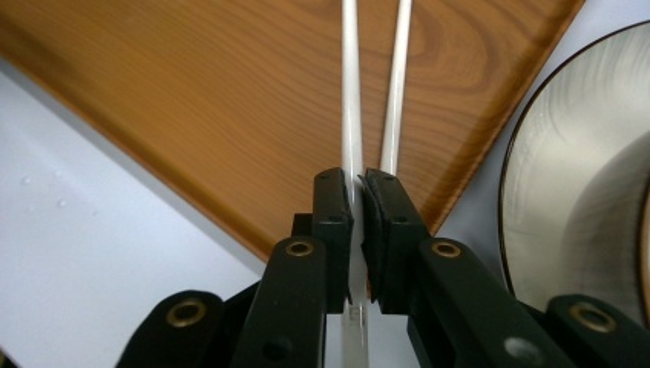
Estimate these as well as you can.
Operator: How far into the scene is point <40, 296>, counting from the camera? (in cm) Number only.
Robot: 14.4
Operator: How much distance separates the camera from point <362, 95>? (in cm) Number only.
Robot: 15.7
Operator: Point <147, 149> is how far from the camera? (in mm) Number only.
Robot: 155
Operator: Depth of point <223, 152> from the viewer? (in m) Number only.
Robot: 0.154
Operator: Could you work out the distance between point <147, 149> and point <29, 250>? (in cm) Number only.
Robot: 6.8
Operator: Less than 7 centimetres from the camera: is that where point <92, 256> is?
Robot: No
